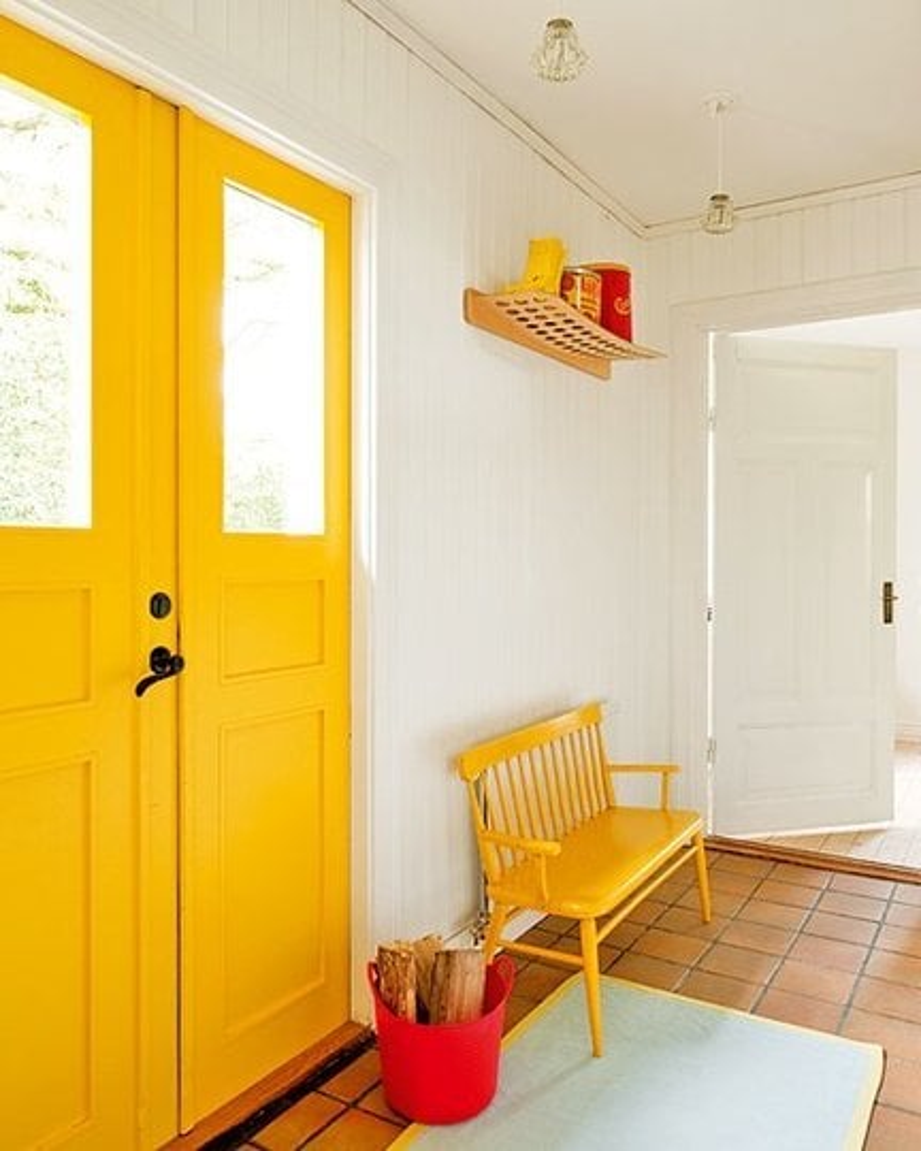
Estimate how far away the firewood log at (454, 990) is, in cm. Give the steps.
Endpoints: (456, 948), (456, 1023)
Actual size ≈ 16.9 cm
Apparent size = 1023 - 948 = 75 px
Focal length ≈ 920 px
Distance = focal length × actual size / apparent size = 920 × 16.9 / 75 = 207.3 cm
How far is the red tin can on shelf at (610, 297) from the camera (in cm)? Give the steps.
Endpoints: (616, 263), (620, 339)
Actual size ≈ 24.8 cm
Apparent size = √((620 - 616)² + (339 - 263)²) = 76 px
Distance = focal length × actual size / apparent size = 920 × 24.8 / 76 = 300.2 cm
